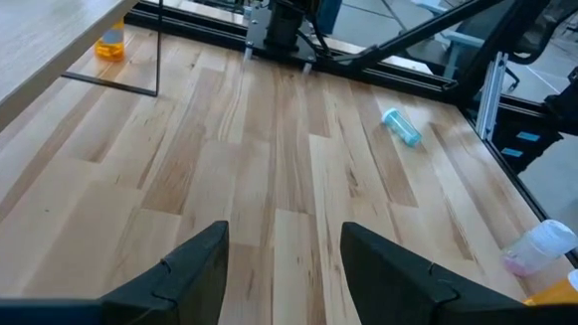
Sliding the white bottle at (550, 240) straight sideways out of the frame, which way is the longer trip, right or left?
left
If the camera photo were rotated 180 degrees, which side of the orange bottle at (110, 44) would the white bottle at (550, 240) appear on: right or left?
left
